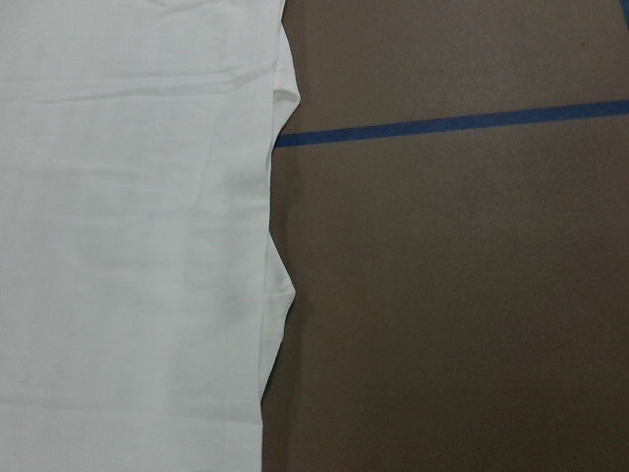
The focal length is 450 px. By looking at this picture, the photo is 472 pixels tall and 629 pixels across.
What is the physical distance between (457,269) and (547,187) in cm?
7.3

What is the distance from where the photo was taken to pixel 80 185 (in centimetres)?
32.9

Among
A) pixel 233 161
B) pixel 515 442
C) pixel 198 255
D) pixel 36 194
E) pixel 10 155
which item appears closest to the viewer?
pixel 515 442

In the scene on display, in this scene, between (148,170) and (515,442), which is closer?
(515,442)

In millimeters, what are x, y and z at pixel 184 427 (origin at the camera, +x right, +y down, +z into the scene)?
(-72, 106, 251)

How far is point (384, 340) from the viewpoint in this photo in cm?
24.9

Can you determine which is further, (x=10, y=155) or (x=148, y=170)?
(x=10, y=155)

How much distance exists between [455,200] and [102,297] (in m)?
0.229

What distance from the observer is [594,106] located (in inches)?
10.88

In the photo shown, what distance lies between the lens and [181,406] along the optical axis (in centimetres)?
25.5

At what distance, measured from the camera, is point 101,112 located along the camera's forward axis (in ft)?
1.163

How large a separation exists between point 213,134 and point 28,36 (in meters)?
0.234

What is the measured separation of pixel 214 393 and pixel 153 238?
0.110 metres

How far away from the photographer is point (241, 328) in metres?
0.263

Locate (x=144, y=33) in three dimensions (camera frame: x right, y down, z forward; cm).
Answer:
(-14.3, -16.8, 38.1)

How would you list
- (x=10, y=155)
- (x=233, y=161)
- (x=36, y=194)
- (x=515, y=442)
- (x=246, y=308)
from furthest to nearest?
(x=10, y=155), (x=36, y=194), (x=233, y=161), (x=246, y=308), (x=515, y=442)

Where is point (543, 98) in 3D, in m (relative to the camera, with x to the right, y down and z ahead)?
(0.143, -0.085, 0.285)

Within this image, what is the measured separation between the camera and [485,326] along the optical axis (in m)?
0.242

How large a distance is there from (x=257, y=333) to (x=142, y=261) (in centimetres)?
9.5

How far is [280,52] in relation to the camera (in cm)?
34.2

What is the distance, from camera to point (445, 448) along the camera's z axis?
0.224m

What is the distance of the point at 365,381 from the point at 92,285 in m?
0.185
